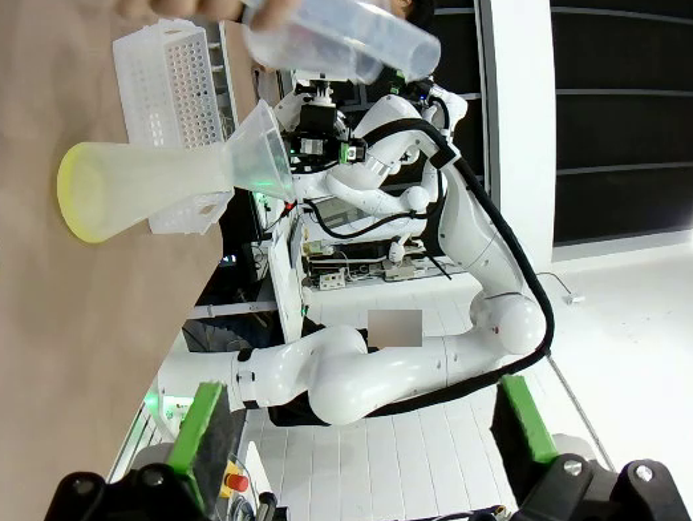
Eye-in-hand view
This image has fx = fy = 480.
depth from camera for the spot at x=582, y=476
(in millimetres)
91 millimetres
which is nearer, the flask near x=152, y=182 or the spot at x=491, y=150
The flask near x=152, y=182
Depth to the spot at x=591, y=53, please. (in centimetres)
413.5 centimetres
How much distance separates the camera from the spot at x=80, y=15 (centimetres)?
43.6 centimetres
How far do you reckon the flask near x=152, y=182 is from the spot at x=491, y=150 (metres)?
4.645 metres
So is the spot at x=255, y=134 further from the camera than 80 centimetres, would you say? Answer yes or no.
No
